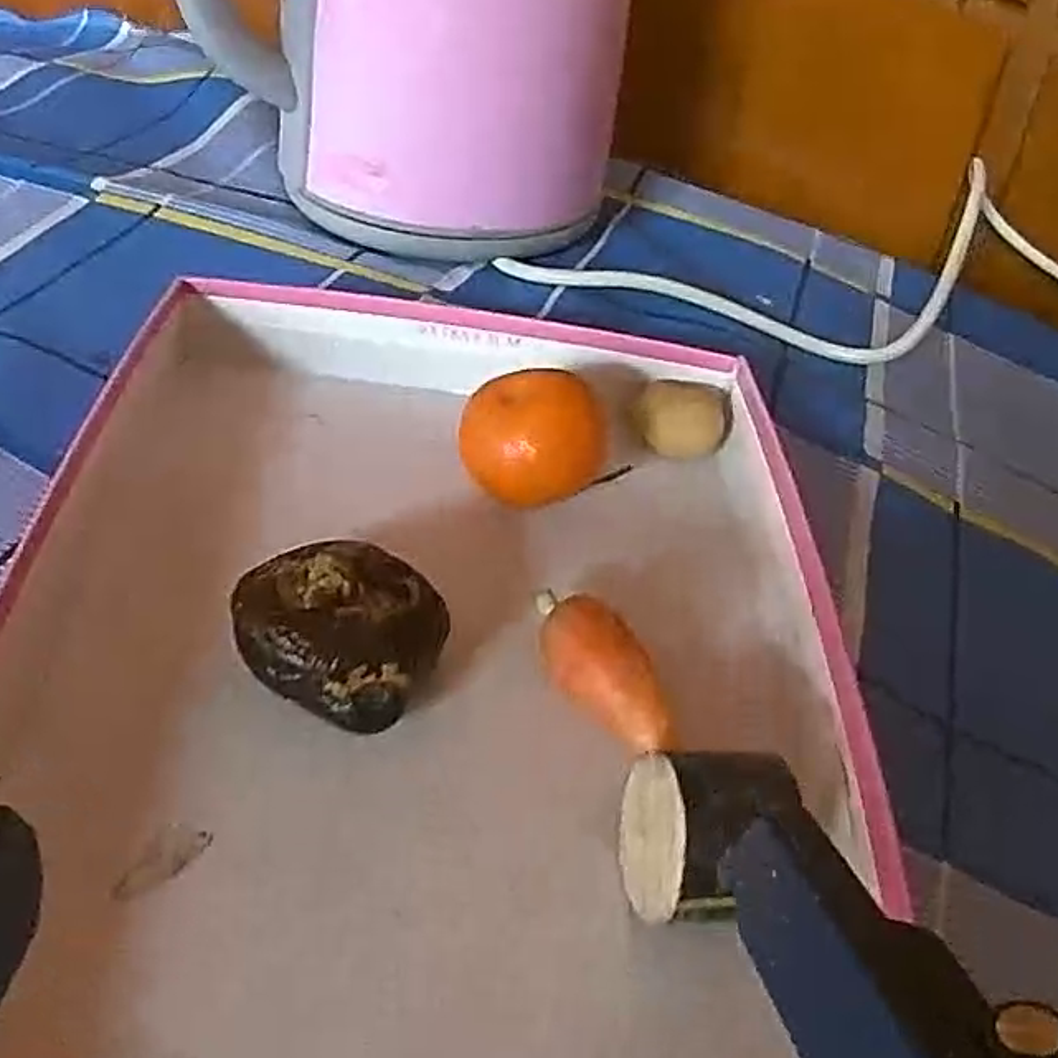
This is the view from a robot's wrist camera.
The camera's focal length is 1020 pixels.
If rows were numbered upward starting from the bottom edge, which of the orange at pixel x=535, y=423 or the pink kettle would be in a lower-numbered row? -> the orange
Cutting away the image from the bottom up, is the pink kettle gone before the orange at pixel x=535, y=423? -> no
